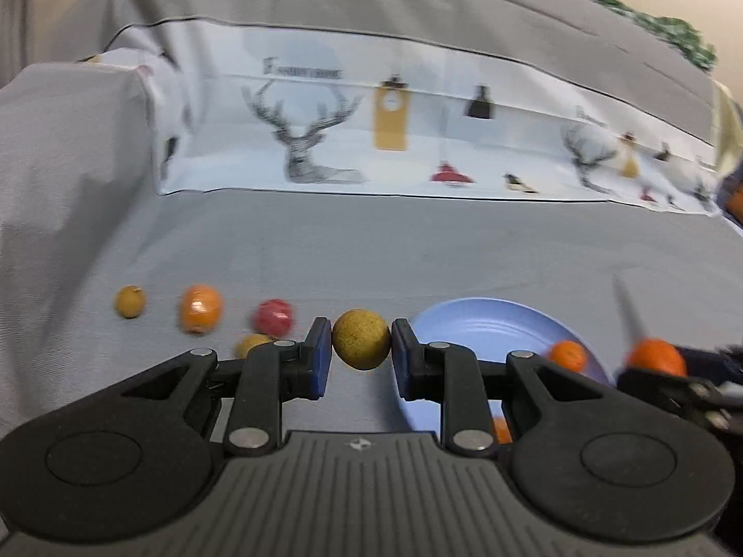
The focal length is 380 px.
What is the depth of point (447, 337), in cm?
32.5
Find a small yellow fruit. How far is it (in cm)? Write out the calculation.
Position in the image: (362, 340)
Edges: (340, 317), (383, 360)
Span in the image = sqrt((383 - 340)**2 + (360 - 317)**2) = 61 px
True span ~ 2.4 cm
Distance from the camera = focal length * true span / span in the image = 380 * 2.4 / 61 = 15.0 cm
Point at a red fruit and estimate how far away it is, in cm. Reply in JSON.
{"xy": [273, 314], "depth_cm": 29.5}
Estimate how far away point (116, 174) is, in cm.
29.2
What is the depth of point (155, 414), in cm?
6.1
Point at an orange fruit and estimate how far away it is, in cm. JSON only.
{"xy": [202, 305], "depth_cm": 28.1}
